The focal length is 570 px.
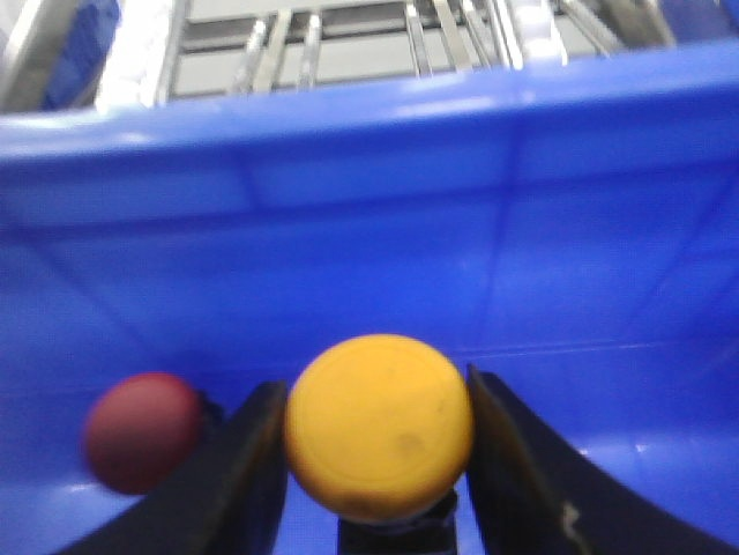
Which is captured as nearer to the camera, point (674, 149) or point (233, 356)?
point (674, 149)

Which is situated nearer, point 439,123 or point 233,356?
point 439,123

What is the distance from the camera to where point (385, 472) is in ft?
0.299

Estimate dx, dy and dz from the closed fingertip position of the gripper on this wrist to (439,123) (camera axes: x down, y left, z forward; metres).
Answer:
(-0.068, -0.016, 0.031)

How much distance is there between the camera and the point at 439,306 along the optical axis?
227mm

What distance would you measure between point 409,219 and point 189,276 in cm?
8.0

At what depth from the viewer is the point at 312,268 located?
0.649 feet

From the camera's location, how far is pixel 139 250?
0.183 meters

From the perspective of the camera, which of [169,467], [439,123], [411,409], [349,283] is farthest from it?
[349,283]

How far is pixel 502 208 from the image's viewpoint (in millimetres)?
177

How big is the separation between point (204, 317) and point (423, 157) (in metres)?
0.115

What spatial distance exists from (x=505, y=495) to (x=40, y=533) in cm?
25.6

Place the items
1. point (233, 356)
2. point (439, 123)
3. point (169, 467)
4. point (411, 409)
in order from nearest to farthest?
point (411, 409)
point (439, 123)
point (169, 467)
point (233, 356)

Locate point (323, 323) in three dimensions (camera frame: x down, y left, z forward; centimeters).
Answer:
(2.4, 1.7, 23.2)

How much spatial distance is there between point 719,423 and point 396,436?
220mm

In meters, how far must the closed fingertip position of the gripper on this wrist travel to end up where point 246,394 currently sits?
0.166

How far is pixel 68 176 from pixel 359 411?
10.8 cm

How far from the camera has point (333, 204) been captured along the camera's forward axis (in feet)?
0.556

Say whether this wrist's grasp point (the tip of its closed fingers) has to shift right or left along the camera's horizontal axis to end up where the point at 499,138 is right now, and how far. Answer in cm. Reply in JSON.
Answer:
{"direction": "right", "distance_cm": 3.2}

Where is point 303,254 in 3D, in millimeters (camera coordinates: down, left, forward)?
(-3, 21, 191)

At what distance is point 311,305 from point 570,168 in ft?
0.351

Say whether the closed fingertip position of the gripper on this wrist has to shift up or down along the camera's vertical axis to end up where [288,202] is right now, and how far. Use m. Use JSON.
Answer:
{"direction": "up", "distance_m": 0.050}

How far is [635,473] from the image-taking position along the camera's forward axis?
0.798 ft

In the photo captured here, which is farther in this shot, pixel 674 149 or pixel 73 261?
pixel 73 261

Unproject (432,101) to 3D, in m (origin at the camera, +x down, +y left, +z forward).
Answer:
(-0.043, -0.017, 0.149)

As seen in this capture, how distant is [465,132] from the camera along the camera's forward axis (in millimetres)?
149

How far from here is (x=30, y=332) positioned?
22.6 cm
